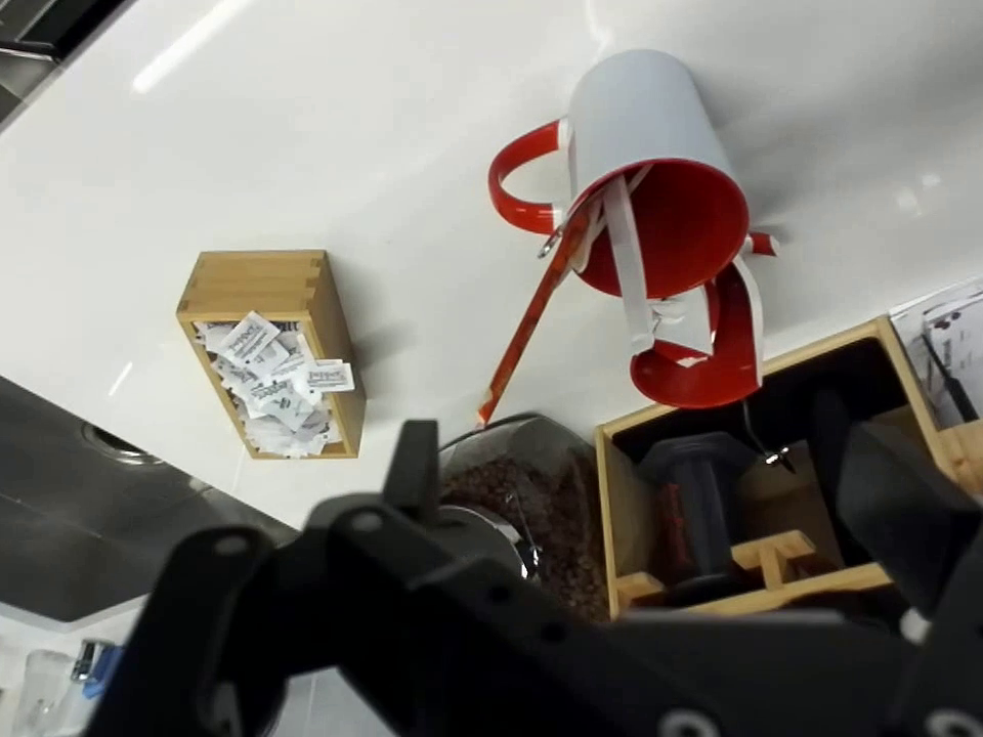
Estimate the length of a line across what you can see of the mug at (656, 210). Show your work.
Physical span ≈ 12.1 cm
Endpoints: (567, 112), (715, 275)
Span in pixels = √((715 − 567)² + (275 − 112)²) = 220 px
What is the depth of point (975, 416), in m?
0.601
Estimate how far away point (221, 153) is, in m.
0.466
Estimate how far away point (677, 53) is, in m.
0.411
